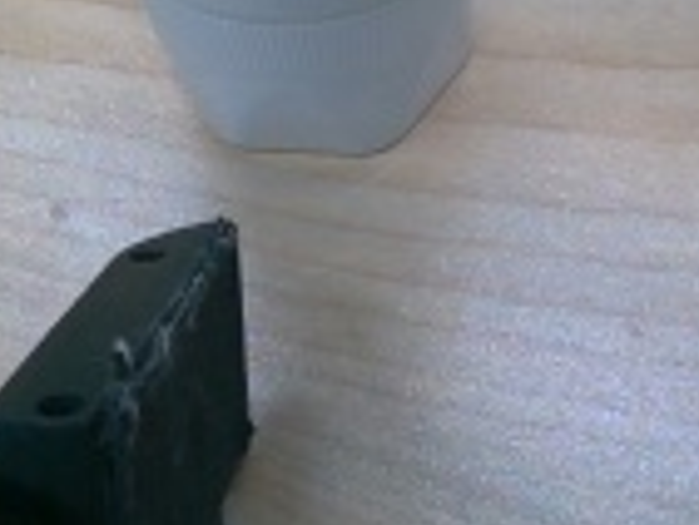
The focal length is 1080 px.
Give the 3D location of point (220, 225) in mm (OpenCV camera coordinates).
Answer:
(-11, -3, 94)

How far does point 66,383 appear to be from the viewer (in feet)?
0.228

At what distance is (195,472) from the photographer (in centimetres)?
8.2

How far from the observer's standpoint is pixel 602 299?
0.372 feet

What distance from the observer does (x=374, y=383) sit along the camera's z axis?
111mm

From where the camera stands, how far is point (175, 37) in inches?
4.42

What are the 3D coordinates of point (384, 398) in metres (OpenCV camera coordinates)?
(0.004, 0.014, 0.110)

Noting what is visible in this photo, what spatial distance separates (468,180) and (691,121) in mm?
28

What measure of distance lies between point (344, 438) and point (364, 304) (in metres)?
0.015

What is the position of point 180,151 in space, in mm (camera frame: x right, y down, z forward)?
(-19, -13, 127)

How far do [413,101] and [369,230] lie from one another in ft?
0.050

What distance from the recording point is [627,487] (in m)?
0.103

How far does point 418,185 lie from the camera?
122 millimetres

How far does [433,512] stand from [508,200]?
1.43 inches

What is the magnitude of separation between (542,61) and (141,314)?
6.9 cm

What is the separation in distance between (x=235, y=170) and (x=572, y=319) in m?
0.042

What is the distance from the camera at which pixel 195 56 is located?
0.112 m

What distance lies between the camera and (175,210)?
0.404ft
